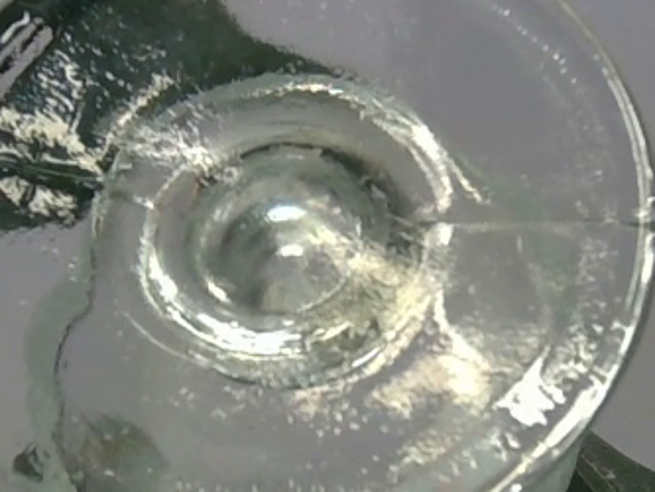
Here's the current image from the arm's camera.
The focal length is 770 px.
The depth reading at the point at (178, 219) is 9.9 centimetres.
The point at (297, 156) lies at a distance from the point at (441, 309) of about 2.8 centimetres.
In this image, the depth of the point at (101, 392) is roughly 8.6 centimetres.
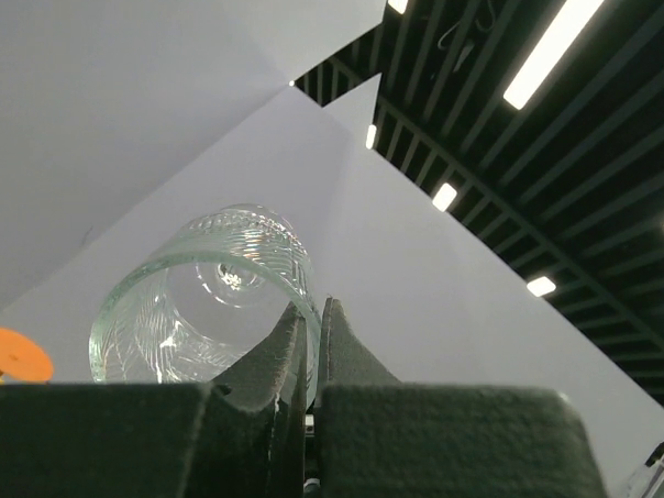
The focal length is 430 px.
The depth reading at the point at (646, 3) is 146.6 centimetres.
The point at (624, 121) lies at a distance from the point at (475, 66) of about 75.7 centimetres.
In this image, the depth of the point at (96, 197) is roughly 77.5 centimetres.
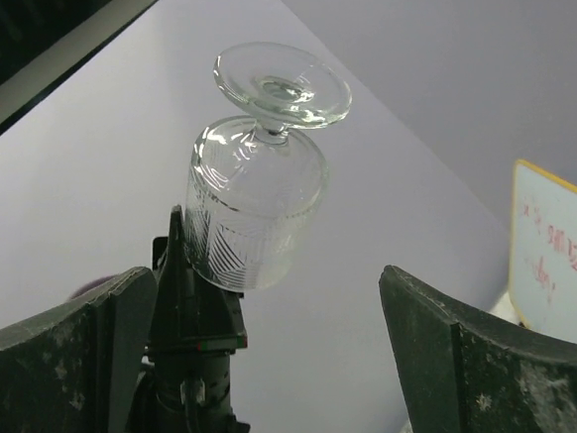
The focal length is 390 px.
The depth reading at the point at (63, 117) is 69.2 centimetres.
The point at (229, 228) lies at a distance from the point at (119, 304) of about 7.4 centimetres.
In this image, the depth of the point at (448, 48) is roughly 63.2 centimetres.
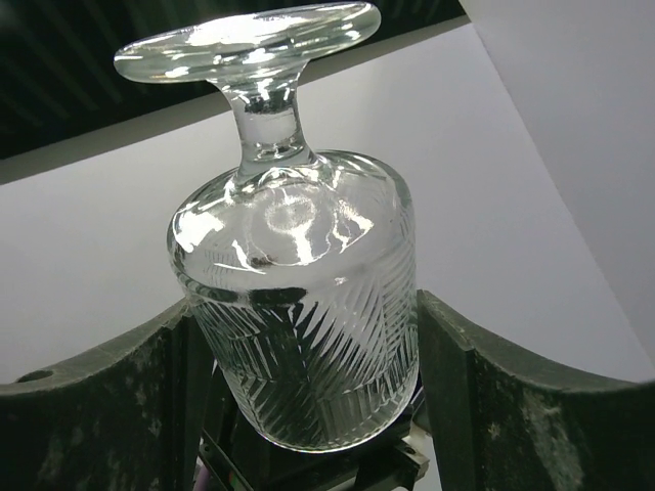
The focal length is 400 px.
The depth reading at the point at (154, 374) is 9.3 centimetres.
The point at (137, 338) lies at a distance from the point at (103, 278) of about 62.6 centimetres.
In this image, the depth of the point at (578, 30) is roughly 56.4 centimetres.
